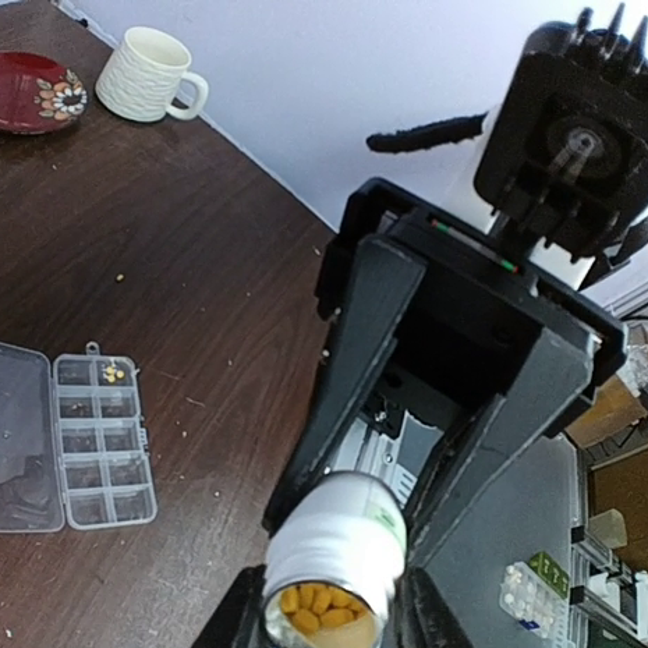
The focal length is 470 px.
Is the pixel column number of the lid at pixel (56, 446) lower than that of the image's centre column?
yes
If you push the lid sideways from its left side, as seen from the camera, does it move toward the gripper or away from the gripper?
toward the gripper
